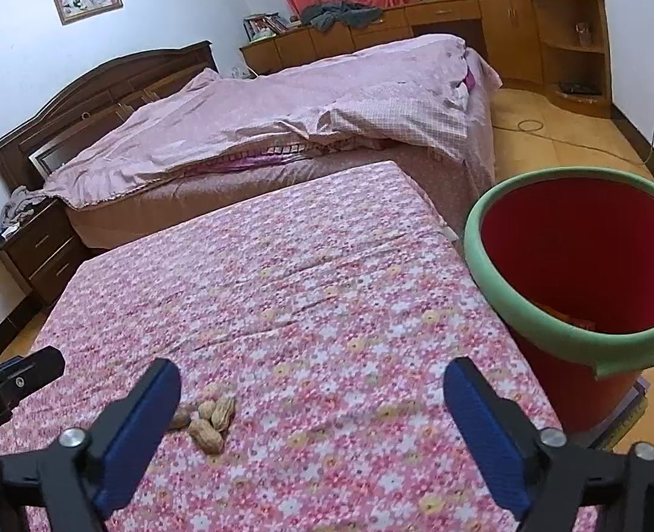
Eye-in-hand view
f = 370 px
Input: Tell me how far into the scene the spot at x=87, y=83 sits, measured from the camera.
1. 1.83 m 2. 0.42 m 3. 0.88 m 4. 0.20 m
Output: 1
Input: The spot at x=393, y=194: less than 1 m from camera?
1. No 2. Yes
Output: 2
Input: Tell me the distance from the viewpoint to the spot at x=125, y=154.
1. 1.57 m 2. 0.72 m
Output: 1
Input: Depth-wise, which is further back, the spot at x=351, y=475 or the spot at x=175, y=453?
1. the spot at x=175, y=453 2. the spot at x=351, y=475
Output: 1
Input: How far does the spot at x=214, y=61 lie from the point of view of this shot?
1. 4.32 m 2. 2.92 m
Output: 2
